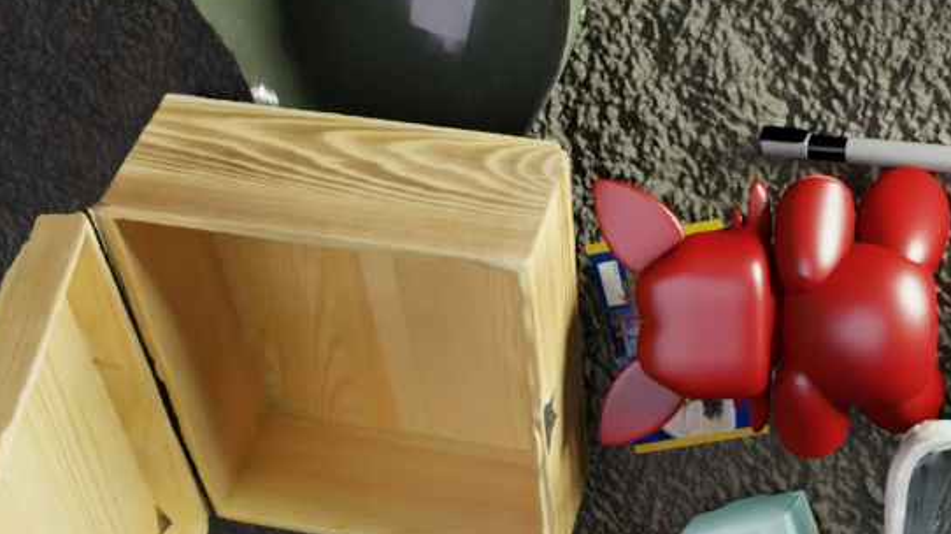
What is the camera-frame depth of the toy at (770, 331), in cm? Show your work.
Edges: (597, 223), (950, 223)
Actual size parallel to the image plane: about 19.8 cm
Size in the image = 950 - 597 = 353 px
Focal length: about 1610 px
Depth = focal length * actual size / size in the image = 1610 * 19.8 / 353 = 90.3 cm
